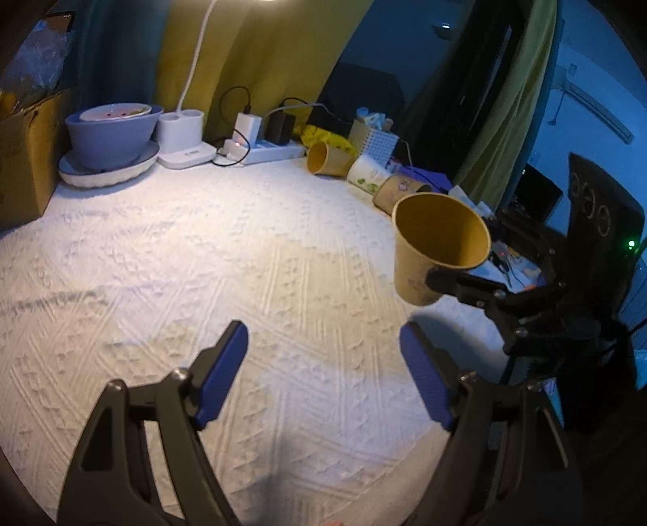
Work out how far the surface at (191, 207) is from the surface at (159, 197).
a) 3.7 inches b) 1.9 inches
b
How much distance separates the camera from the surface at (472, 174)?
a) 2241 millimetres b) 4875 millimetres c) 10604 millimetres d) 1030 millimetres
d
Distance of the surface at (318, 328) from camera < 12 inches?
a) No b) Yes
b
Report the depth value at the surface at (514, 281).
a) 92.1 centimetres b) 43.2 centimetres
b
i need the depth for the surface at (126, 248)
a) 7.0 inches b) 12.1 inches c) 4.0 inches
a
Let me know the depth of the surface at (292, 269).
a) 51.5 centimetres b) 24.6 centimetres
b
